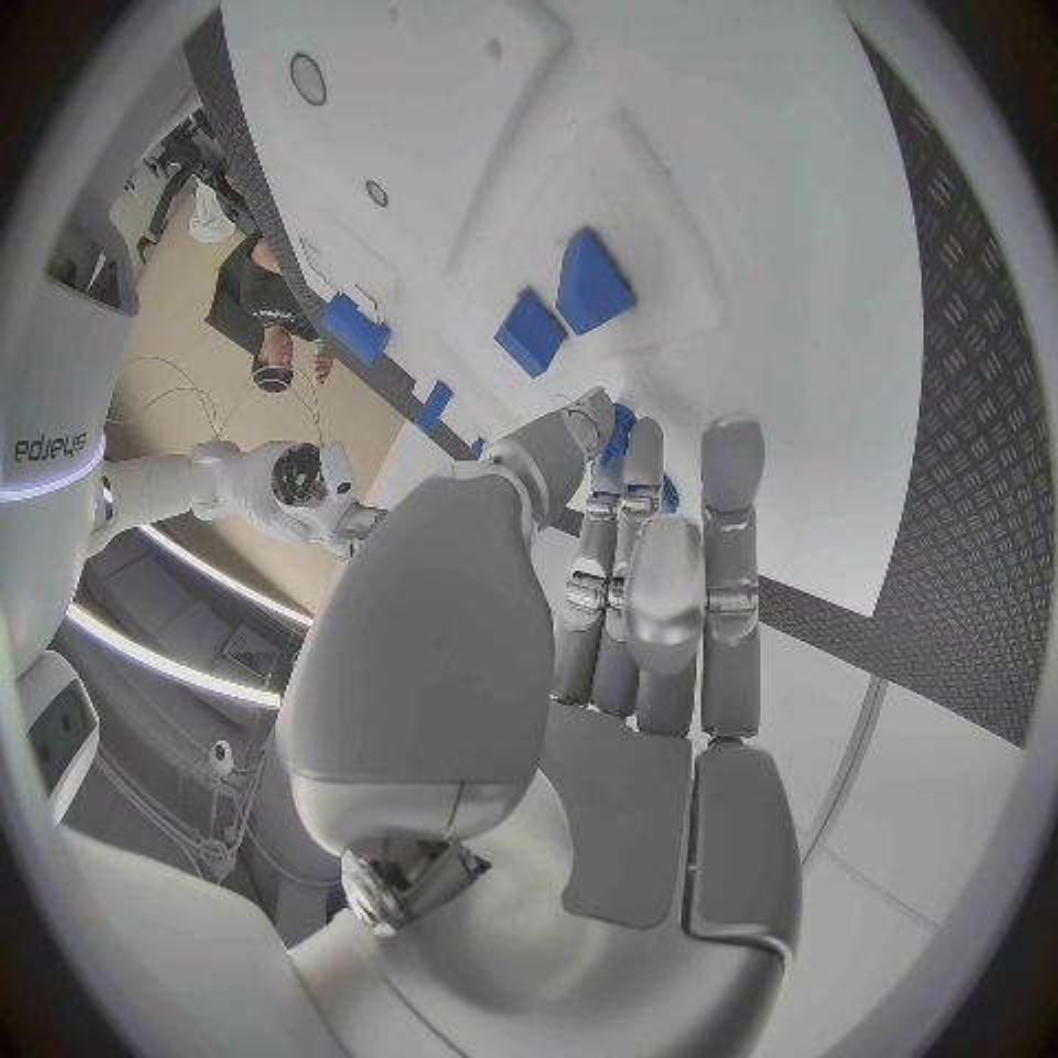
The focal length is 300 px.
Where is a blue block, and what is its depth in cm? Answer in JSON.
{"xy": [594, 292], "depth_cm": 7.0}
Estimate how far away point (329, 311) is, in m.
0.20
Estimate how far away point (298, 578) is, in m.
2.38
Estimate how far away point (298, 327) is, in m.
1.12
